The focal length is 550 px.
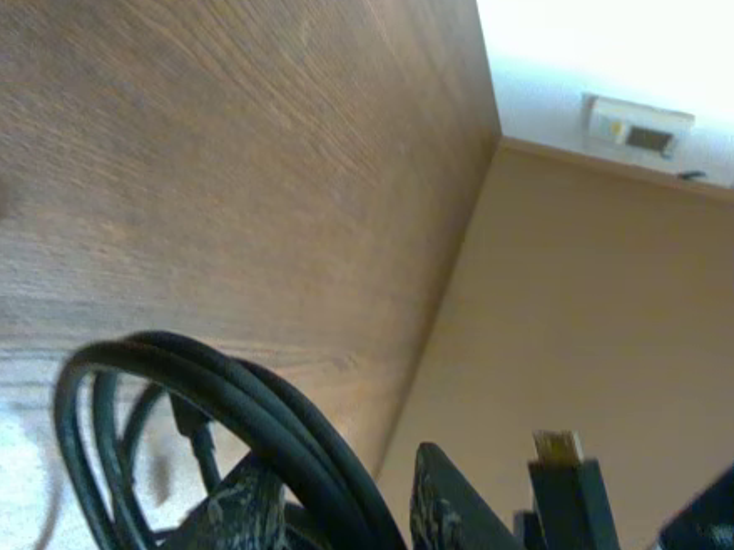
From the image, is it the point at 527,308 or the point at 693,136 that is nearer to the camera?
the point at 693,136

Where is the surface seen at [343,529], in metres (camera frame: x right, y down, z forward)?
(-0.004, 0.039, 0.082)

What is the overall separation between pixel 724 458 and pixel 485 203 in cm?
54.0

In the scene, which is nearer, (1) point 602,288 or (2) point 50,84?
(2) point 50,84

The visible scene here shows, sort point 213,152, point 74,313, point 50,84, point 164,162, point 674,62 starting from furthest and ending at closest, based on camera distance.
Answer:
point 674,62 > point 213,152 > point 164,162 > point 74,313 > point 50,84

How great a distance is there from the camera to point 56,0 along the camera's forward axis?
0.577 feet

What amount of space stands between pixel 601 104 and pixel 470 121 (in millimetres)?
171

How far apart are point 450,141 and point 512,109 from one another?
0.783 feet

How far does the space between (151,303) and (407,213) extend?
37.7cm

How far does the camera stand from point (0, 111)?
0.171m

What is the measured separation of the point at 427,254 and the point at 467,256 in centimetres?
23.5

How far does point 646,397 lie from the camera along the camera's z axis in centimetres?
85.1

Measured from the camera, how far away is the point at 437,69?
54.1 centimetres

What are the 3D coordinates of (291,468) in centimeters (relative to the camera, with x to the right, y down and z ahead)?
(-1.2, 3.0, 8.5)

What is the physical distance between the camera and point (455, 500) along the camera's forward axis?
0.072m

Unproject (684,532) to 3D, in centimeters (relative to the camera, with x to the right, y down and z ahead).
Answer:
(8.5, 6.9, 14.5)

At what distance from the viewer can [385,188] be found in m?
0.515

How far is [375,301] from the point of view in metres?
0.599

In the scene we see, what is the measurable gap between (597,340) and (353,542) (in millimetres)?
883

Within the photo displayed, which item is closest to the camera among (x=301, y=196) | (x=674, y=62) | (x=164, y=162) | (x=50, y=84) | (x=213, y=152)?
(x=50, y=84)

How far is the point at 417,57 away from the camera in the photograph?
480 millimetres

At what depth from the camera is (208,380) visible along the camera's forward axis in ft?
0.300

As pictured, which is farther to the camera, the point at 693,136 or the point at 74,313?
the point at 693,136
